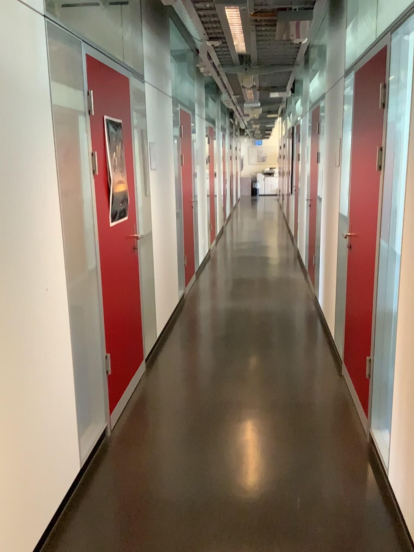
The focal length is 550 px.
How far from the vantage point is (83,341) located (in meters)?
2.84

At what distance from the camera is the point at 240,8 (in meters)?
2.76

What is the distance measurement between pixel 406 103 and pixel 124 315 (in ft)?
6.96

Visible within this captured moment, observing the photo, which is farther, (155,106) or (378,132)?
(155,106)

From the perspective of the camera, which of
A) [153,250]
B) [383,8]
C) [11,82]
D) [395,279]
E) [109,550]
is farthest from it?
[153,250]

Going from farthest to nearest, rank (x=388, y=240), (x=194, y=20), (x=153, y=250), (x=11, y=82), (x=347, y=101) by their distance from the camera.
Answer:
1. (x=153, y=250)
2. (x=347, y=101)
3. (x=194, y=20)
4. (x=388, y=240)
5. (x=11, y=82)

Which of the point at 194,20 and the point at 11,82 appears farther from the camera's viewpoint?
the point at 194,20

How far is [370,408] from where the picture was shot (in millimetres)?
3045

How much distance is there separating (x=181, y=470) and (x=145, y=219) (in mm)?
2086

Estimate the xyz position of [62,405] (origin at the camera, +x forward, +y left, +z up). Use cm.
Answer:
(251, 65, -59)

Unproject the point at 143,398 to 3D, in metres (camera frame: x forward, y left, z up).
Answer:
(3.69, 0.43, -0.82)

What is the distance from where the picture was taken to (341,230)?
4.00 m

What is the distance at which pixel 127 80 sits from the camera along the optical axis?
353cm

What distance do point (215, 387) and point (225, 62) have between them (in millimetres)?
2628

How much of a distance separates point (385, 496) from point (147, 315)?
7.94 feet

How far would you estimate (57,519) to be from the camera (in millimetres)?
2438

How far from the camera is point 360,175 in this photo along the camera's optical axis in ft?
11.5

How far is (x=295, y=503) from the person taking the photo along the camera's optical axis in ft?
8.25

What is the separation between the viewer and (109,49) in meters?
3.16

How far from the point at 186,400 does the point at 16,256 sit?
196cm

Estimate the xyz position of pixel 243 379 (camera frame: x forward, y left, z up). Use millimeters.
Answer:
(3963, -266, -753)

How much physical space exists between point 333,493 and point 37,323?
5.20ft

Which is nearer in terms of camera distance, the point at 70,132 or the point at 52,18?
the point at 52,18
